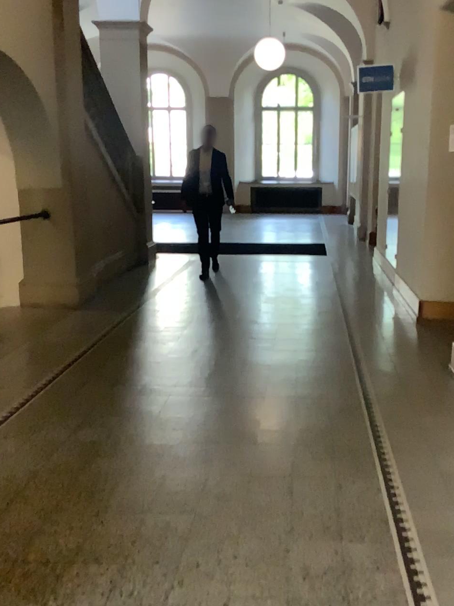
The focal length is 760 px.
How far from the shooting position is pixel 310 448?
154 inches

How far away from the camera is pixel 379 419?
436 centimetres

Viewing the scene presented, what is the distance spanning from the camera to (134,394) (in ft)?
15.9

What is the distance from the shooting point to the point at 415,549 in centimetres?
285

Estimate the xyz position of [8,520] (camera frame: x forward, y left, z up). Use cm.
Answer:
(318, 89, -89)

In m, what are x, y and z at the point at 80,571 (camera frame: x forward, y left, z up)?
(2.76, 0.52, -0.96)

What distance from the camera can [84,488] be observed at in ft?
11.4

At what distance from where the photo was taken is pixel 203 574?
272 centimetres

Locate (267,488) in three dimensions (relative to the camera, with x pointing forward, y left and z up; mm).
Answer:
(3442, -185, -839)

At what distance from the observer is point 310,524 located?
3088mm

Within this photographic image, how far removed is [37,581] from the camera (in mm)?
2694

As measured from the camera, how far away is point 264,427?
426 centimetres
